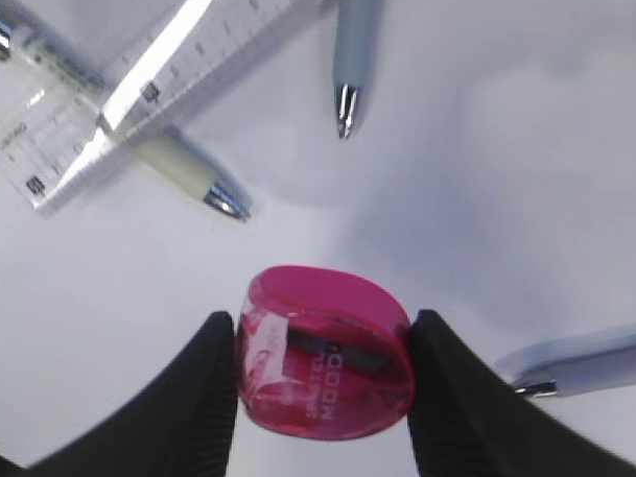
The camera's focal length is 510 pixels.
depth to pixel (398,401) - 10.8 cm
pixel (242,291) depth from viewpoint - 19.2 cm
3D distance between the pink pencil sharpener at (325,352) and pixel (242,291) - 9.2 cm
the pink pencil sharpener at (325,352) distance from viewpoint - 10.6 cm
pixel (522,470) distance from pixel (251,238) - 13.4 cm
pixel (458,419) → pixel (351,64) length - 10.6 cm
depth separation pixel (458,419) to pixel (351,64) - 7.0 cm
